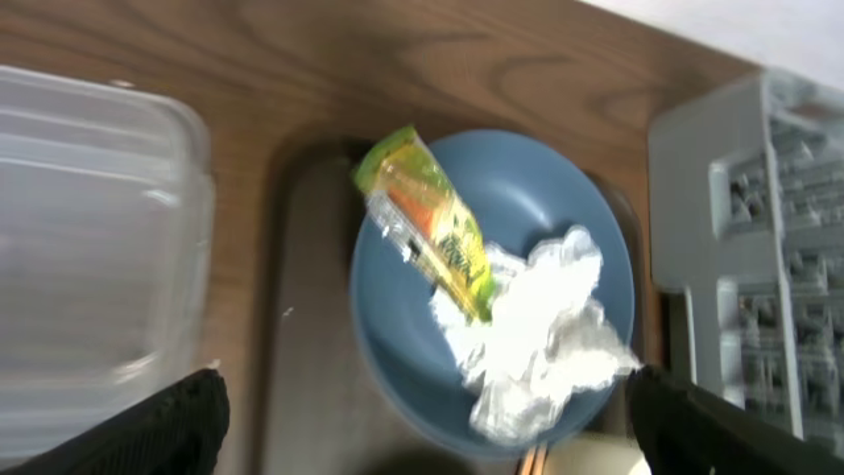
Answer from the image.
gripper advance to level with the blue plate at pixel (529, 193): 23.0cm
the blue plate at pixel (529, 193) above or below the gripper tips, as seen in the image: Above
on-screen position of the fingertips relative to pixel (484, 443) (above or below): Above
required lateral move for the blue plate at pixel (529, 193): Right
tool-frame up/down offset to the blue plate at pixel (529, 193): 3.8cm down
